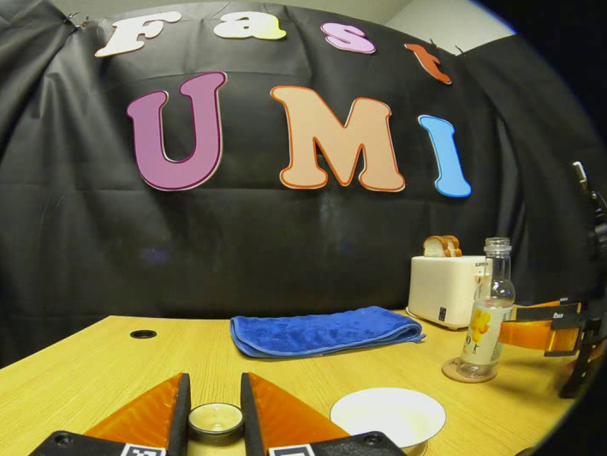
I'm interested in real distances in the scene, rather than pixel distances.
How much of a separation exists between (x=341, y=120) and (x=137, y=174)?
51.9 centimetres

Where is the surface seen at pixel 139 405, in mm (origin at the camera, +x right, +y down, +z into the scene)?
(-62, 84, 76)

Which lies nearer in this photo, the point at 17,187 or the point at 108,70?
the point at 17,187

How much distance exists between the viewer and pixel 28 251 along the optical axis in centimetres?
38.4

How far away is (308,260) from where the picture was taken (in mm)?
621

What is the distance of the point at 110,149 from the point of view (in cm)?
52.5

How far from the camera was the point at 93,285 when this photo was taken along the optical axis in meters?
0.48

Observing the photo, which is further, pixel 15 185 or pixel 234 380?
pixel 15 185

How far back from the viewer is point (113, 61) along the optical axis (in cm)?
55.2

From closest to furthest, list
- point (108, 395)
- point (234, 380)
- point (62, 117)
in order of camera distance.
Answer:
point (108, 395), point (234, 380), point (62, 117)

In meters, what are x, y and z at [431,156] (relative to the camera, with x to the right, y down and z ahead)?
(0.377, -0.229, 0.697)

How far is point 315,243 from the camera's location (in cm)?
62.4

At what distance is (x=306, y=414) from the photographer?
90mm

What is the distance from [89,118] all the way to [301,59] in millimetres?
616

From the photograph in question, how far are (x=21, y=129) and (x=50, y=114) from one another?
9.8 centimetres

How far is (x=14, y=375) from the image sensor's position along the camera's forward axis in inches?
5.22

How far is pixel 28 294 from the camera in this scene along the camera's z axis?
1.208 ft

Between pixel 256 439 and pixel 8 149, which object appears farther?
pixel 8 149

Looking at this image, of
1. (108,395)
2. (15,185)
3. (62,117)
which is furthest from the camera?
(62,117)

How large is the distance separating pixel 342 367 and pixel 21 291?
69.0 centimetres

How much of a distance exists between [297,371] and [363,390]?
0.10m

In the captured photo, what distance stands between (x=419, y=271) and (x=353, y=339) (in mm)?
299

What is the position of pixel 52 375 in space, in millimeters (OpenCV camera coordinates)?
(-278, 197, 171)
